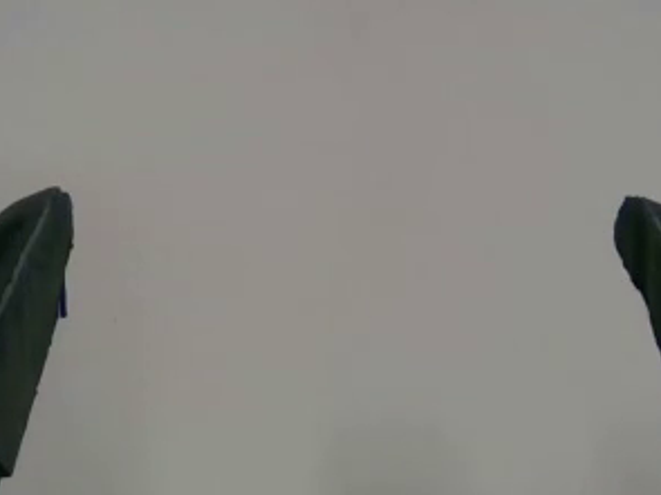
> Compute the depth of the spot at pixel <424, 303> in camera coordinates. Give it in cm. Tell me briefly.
Along the camera's viewing axis, the spot at pixel <424, 303> is 34.9 centimetres out.
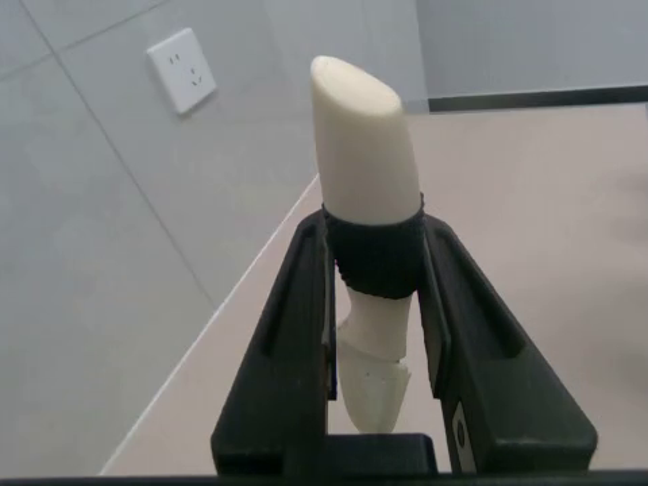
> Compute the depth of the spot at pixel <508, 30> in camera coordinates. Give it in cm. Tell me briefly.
Along the camera's viewing axis, the spot at pixel <508, 30> is 192.6 centimetres out.
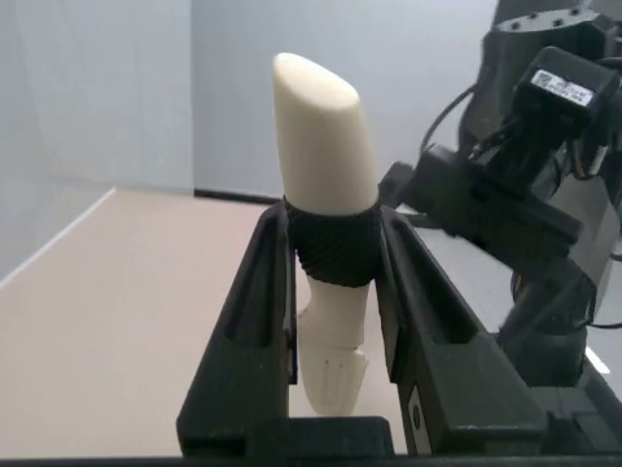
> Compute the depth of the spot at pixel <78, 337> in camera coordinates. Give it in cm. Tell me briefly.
Along the camera's viewing axis, the spot at pixel <78, 337> is 50.3 centimetres out.
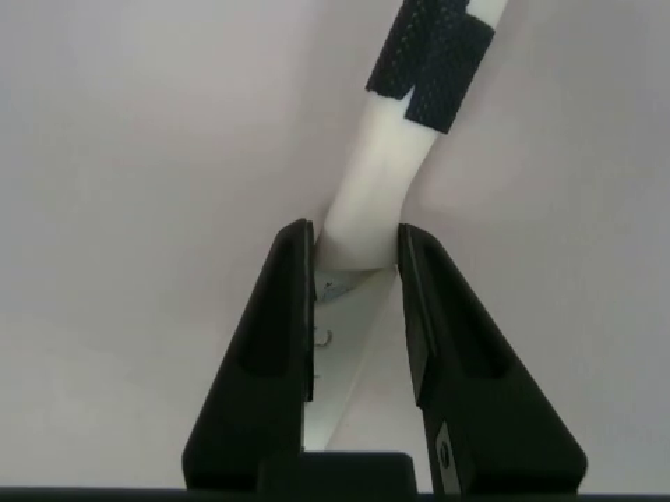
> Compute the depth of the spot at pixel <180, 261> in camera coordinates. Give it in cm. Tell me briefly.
Along the camera's viewing axis, the spot at pixel <180, 261> is 15.3 centimetres out.
